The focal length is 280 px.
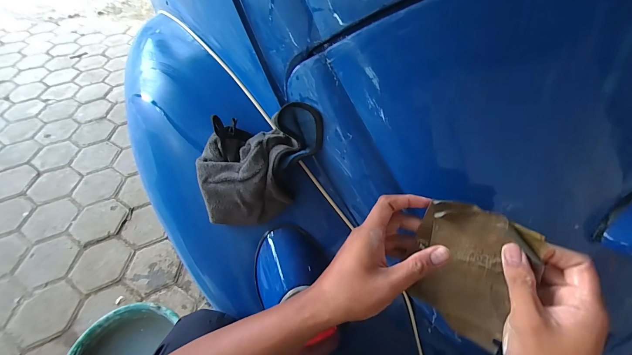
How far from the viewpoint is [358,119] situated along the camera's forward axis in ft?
1.305

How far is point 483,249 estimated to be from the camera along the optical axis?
32.7 cm

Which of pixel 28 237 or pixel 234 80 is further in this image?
pixel 28 237

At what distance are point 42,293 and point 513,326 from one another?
1.345 m

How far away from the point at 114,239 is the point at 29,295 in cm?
28.6

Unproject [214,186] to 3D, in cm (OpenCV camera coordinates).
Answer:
(-15.3, 1.3, 42.2)

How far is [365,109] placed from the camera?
1.337ft

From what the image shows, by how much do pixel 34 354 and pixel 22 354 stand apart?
2.8 centimetres

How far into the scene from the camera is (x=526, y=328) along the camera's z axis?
0.884 feet

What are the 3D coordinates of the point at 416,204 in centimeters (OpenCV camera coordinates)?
(12.9, 3.4, 35.8)

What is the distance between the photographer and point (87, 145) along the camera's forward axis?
1410mm

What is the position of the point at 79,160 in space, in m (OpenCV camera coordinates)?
(-1.129, -0.082, 1.338)

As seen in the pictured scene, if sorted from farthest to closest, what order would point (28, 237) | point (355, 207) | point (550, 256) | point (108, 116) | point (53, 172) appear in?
point (108, 116)
point (53, 172)
point (28, 237)
point (355, 207)
point (550, 256)

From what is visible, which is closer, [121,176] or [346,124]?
[346,124]

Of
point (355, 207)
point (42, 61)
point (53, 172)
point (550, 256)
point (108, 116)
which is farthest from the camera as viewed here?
point (42, 61)

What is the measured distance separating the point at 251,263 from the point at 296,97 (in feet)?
0.911

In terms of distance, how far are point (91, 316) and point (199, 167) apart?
90.0 cm

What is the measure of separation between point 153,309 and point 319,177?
65.0 centimetres

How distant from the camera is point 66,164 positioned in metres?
1.293

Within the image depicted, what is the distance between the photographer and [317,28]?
1.231 ft

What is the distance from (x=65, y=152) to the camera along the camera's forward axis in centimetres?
124.2

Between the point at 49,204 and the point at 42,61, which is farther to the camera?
the point at 42,61

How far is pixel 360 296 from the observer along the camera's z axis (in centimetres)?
29.7
